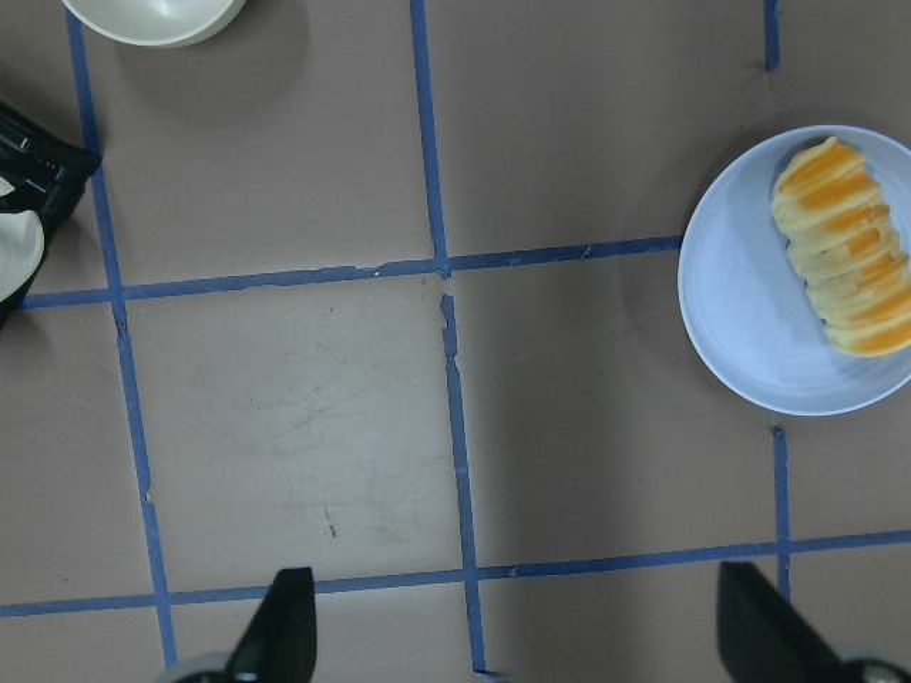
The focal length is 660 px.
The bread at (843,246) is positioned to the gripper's right.
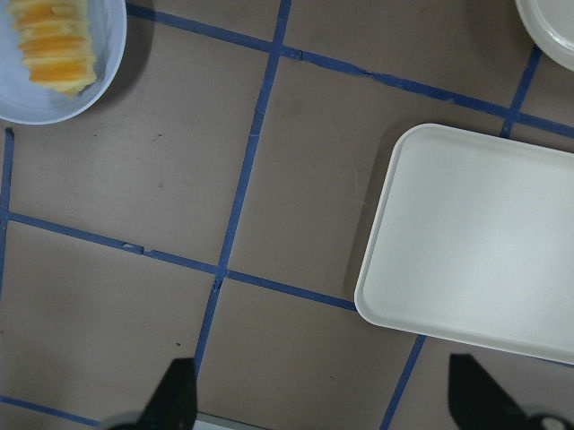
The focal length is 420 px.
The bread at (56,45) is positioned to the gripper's left.
